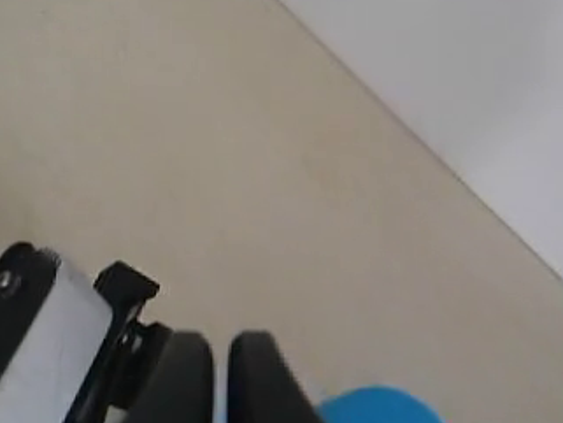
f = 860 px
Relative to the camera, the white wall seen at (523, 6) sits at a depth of 51cm.
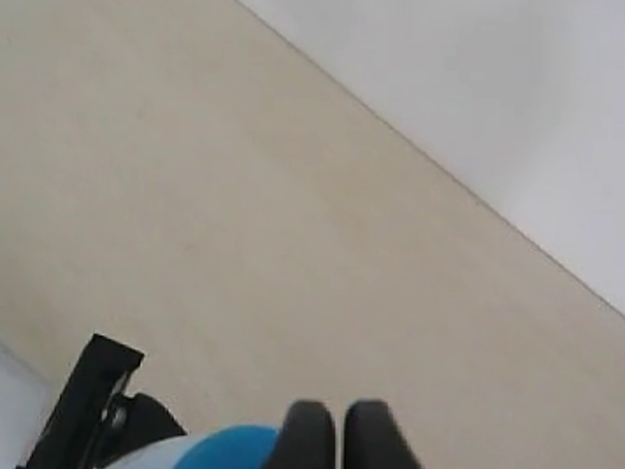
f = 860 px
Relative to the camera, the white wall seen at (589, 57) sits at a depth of 47cm.
